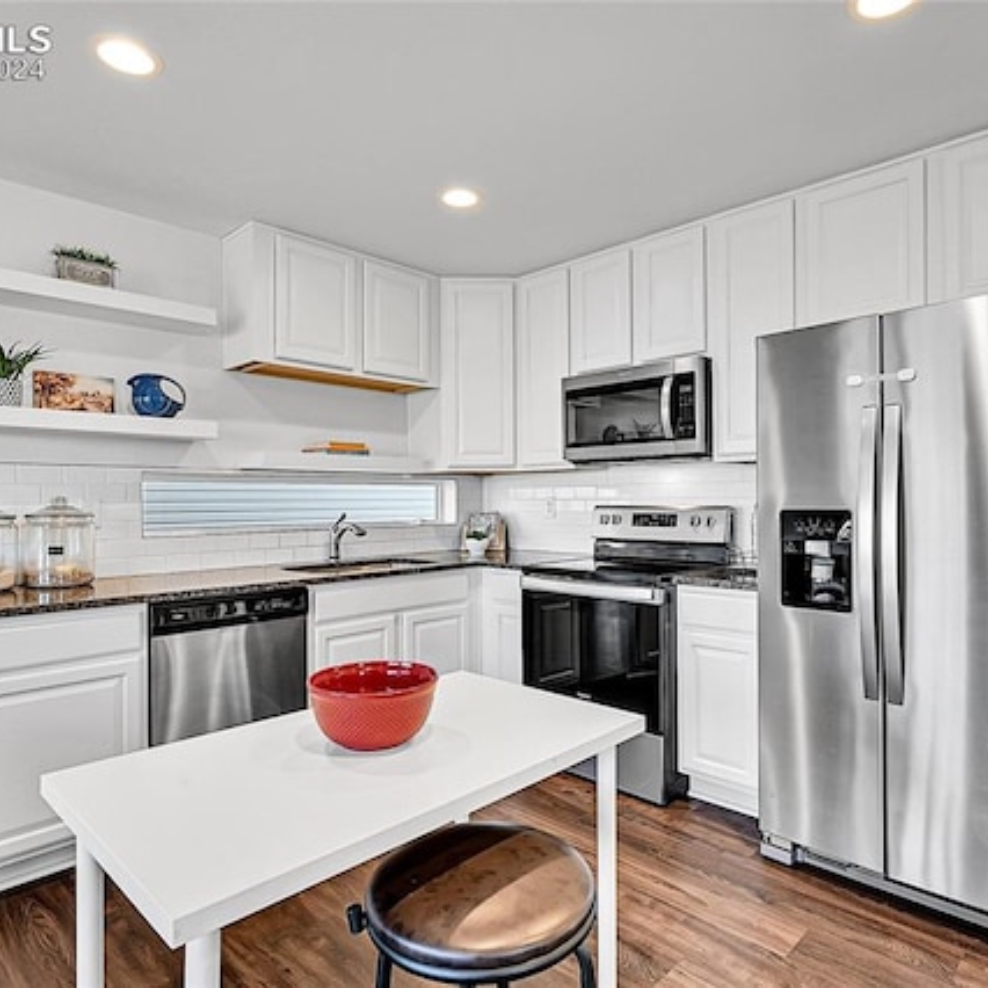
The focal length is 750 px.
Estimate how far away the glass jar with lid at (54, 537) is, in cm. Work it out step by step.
Edges: (59, 495), (59, 589)
Physical span: about 34.5 cm
Span in pixels = 589 - 495 = 94 px
Distance = focal length * physical span / span in pixels = 750 * 34.5 / 94 = 275.3 cm
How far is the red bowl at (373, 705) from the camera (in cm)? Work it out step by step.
Edges: (308, 694), (435, 694)
Physical span: about 21.8 cm
Span in pixels = 435 - 308 = 127 px
Distance = focal length * physical span / span in pixels = 750 * 21.8 / 127 = 128.7 cm
